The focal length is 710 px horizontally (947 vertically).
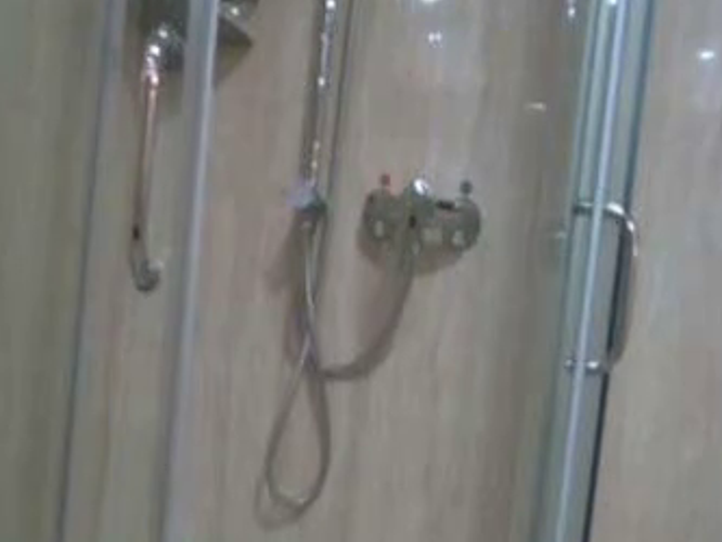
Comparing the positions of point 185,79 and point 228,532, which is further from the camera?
point 228,532

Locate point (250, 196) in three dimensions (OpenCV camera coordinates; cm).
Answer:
(-22.3, -11.2, 141.0)

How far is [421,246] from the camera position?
136.4cm

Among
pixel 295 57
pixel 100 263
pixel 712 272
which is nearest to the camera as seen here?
pixel 100 263

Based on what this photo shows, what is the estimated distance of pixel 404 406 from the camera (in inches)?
52.78

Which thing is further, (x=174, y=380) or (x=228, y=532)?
(x=228, y=532)

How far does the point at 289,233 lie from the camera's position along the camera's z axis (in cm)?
139.4

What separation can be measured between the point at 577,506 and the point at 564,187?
312 millimetres

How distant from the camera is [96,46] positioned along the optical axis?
22.97 inches

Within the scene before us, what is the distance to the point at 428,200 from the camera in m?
1.32

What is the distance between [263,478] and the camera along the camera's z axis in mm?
1352

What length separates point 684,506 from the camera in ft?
4.21

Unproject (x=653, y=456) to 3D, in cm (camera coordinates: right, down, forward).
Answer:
(49.8, 24.4, 129.5)

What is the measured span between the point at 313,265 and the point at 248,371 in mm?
202

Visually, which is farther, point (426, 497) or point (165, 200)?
point (426, 497)

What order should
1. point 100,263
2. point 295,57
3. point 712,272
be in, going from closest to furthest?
1. point 100,263
2. point 712,272
3. point 295,57

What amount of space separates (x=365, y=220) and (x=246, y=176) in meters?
0.25

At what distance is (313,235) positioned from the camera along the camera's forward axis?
1.39m

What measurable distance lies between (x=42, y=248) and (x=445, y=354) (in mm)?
728

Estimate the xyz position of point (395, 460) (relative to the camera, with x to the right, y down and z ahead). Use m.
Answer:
(0.062, 0.267, 1.333)

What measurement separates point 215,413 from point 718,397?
891mm

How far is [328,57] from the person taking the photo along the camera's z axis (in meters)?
1.41

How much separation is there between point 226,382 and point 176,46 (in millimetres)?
840
